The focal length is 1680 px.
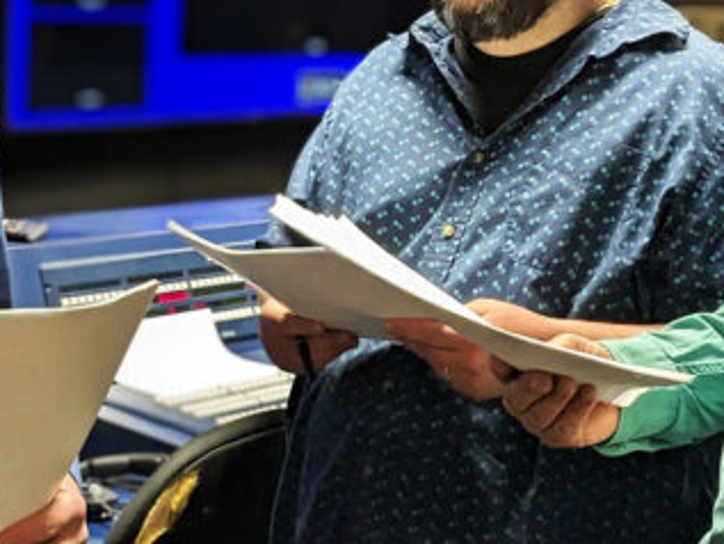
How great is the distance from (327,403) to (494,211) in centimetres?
24

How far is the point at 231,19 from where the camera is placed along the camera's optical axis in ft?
18.0

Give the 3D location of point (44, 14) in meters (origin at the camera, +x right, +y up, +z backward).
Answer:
(-0.93, 0.76, -4.91)

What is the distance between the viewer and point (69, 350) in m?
1.10

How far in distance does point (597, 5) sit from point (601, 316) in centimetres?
36

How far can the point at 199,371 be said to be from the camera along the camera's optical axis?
2.48 metres

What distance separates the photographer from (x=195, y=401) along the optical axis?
7.94 feet

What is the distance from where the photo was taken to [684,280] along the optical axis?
1.53m

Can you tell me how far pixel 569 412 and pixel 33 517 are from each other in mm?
433

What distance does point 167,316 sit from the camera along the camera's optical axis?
244cm

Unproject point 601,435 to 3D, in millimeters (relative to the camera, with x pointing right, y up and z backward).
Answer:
(198, -134, -1398)

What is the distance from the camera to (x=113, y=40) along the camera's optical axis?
5.13 metres

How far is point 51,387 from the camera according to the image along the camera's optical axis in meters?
1.13

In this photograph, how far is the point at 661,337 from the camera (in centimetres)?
143

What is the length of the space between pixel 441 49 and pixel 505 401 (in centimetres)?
45

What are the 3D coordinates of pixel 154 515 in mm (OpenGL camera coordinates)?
(-193, -225, -1577)

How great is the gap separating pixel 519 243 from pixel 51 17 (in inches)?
143

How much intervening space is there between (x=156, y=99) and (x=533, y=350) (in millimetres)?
4254
